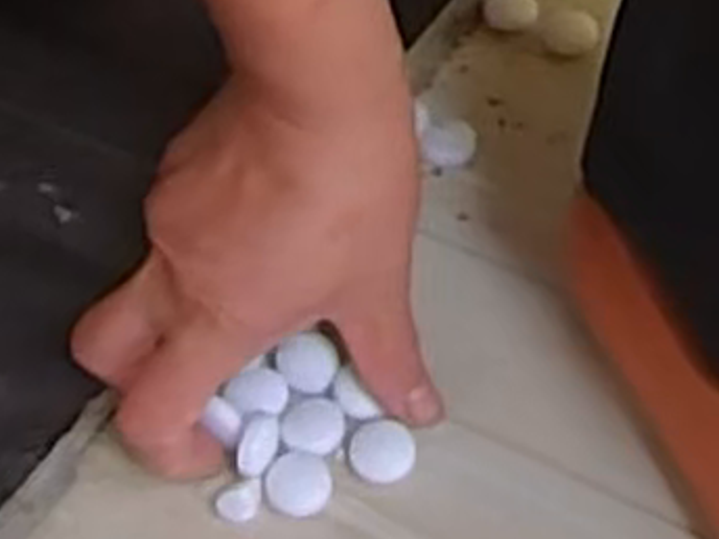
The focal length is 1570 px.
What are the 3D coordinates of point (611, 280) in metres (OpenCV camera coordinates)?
(0.075, 0.003, 0.462)

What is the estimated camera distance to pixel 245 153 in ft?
1.381

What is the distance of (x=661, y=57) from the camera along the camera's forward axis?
39.0 cm

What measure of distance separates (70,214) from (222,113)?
12.7 cm

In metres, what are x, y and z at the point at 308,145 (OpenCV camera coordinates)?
(-0.013, -0.032, 0.406)

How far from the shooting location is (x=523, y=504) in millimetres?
471

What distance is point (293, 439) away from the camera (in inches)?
18.73

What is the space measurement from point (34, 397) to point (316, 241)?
4.84 inches

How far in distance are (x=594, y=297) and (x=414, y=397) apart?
0.204 ft

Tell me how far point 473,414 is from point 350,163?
11.0 cm

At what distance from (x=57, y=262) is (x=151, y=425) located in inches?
4.34

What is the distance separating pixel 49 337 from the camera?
0.511 metres

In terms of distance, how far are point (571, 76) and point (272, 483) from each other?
0.203 m

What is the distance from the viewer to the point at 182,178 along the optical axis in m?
0.441

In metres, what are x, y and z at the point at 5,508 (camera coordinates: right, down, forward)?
(-0.105, 0.071, 0.469)

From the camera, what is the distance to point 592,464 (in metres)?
0.477

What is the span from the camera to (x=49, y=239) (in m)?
0.540

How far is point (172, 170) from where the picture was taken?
17.61 inches
